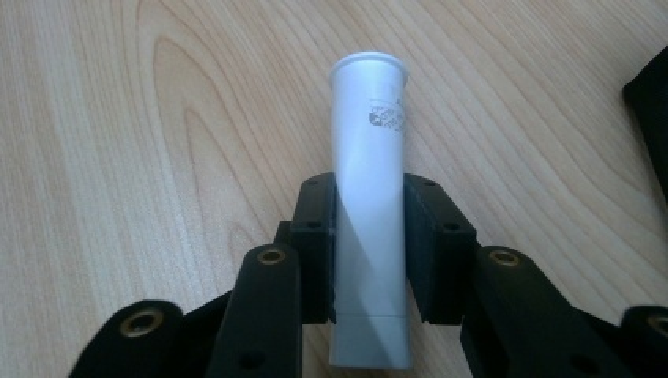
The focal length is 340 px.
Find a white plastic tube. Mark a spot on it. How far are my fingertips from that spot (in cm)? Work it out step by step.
Where the fingertips would meet: pixel (360, 208), depth ≈ 11.2 cm
White plastic tube: pixel (369, 74), depth ≈ 10.4 cm
Ahead = object depth − fingertip depth = 10.4 − 11.2 = -0.8 cm
Right of the fingertips ≈ 0.2 cm
Down from the fingertips ≈ -4.1 cm
Straight-line distance = √(ahead² + right² + down²) = √((-0.8)² + 0.2² + (-4.1)²) = 4.2 cm
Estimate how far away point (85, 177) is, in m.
0.12
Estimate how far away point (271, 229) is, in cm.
11.2
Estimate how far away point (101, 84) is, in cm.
13.2
